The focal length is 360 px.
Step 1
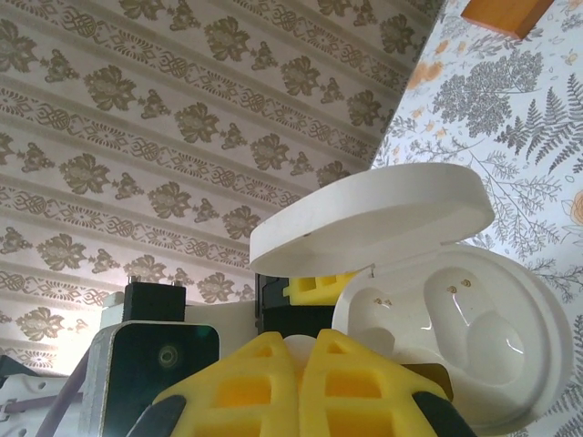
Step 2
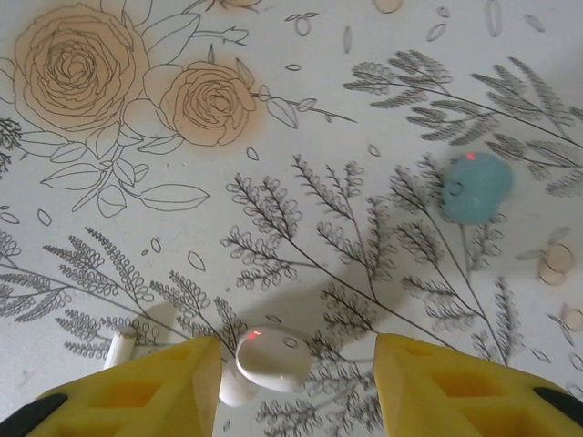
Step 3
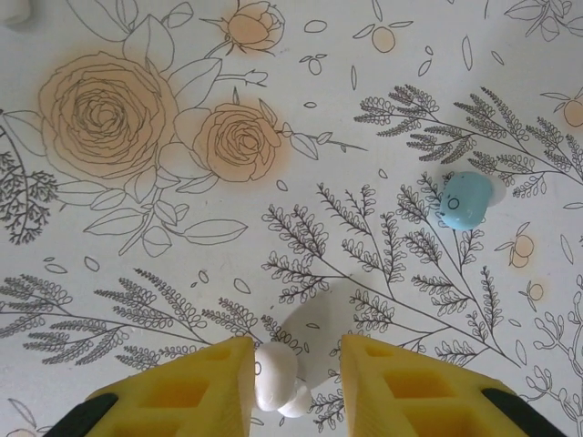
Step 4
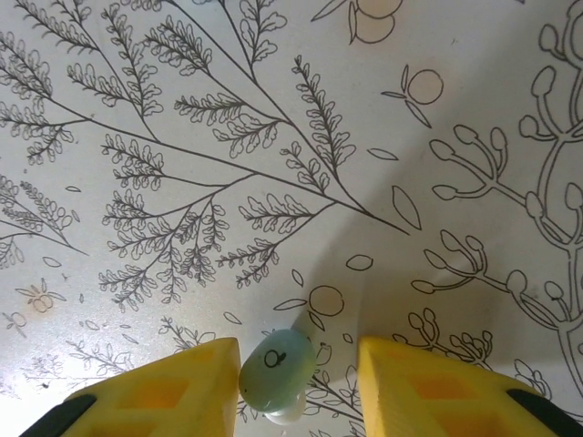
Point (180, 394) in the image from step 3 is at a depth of 7 cm.
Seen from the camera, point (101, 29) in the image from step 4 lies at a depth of 9 cm.
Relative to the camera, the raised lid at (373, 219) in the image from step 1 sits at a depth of 7 cm.
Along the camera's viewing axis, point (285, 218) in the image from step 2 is 11 cm out.
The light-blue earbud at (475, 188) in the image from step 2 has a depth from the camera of 10 cm.
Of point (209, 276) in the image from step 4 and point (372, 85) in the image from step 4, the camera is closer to point (372, 85) in the image from step 4.
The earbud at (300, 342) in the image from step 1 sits 8 cm from the camera.
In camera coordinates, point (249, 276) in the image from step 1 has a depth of 71 cm.
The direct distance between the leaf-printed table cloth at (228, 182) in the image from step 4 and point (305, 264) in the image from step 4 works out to 3 cm.
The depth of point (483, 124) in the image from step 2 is 11 cm.
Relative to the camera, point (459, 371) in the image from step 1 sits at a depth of 7 cm.
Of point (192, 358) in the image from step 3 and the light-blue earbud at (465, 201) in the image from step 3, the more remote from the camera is the light-blue earbud at (465, 201) in the image from step 3.
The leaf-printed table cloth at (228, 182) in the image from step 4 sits 9 cm from the camera.
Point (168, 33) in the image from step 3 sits 11 cm from the camera.
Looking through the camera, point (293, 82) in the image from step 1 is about 62 cm away.
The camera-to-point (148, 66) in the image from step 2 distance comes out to 11 cm.
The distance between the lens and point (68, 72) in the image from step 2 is 11 cm.
